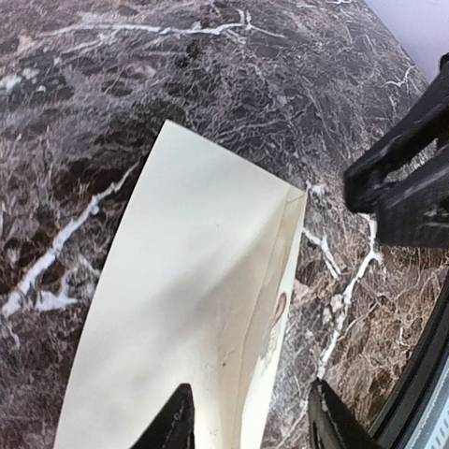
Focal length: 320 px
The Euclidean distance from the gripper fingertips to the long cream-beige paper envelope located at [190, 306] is 77 millimeters.
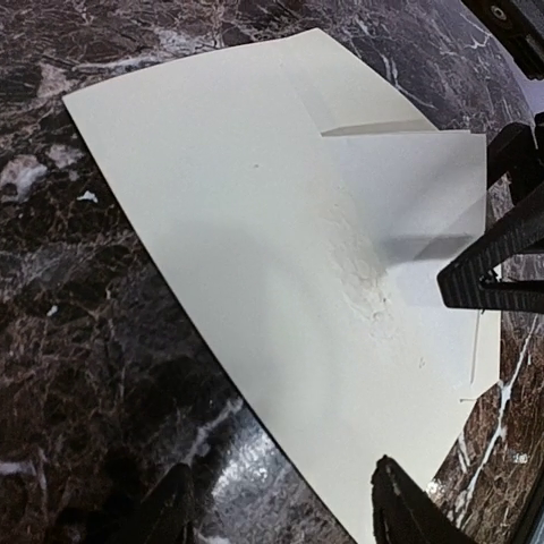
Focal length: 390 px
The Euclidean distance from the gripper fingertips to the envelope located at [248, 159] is 108 millimeters.
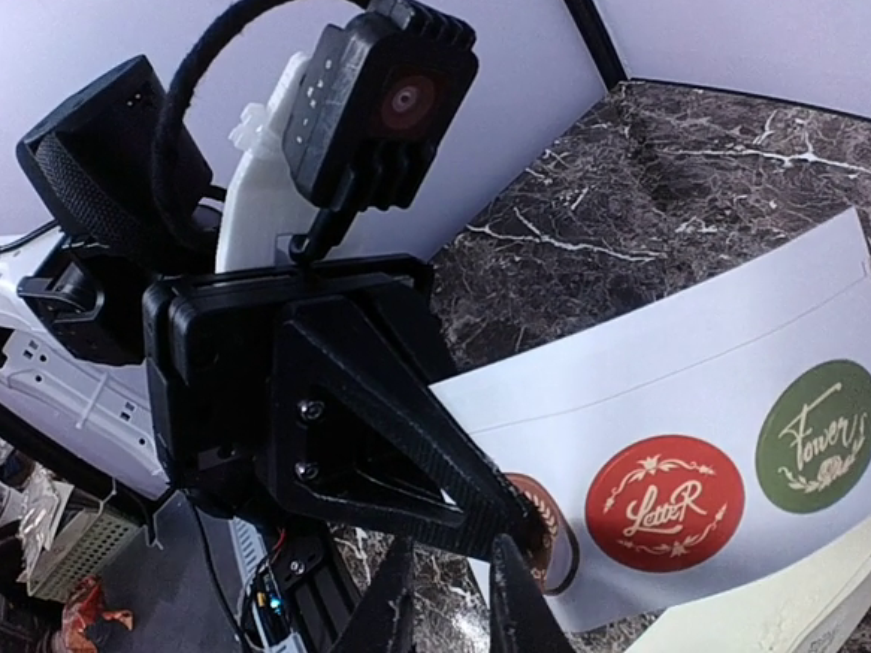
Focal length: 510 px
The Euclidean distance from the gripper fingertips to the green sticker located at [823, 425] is 77 millimeters.
